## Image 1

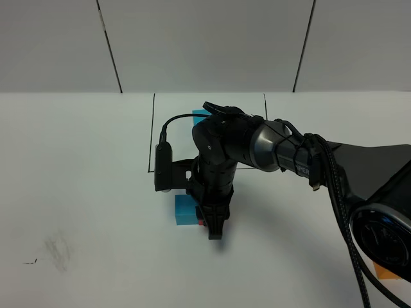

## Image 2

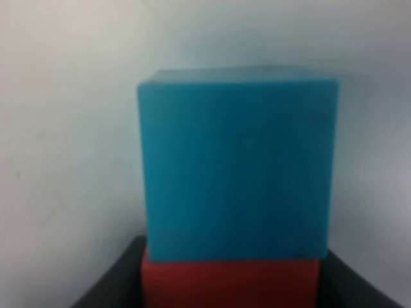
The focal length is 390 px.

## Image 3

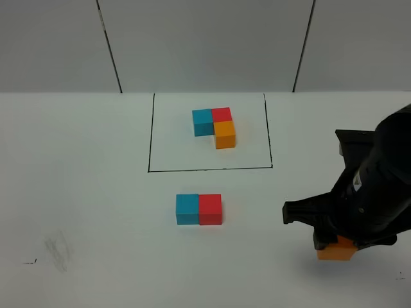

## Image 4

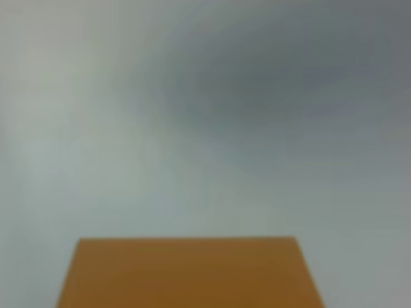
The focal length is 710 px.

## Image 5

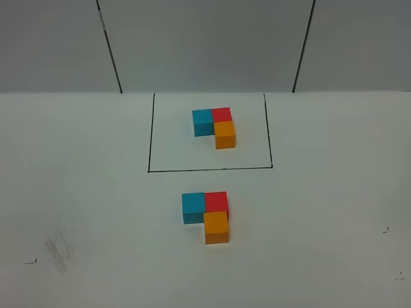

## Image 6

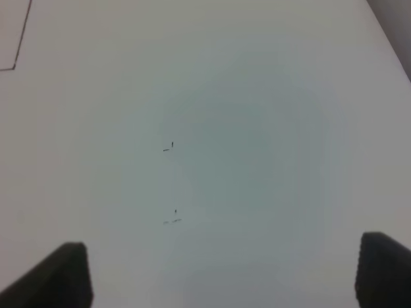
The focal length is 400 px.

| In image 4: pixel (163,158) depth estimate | 27.2cm |
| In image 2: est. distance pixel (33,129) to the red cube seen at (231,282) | 7.8cm |
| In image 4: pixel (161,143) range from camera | 27.1cm |
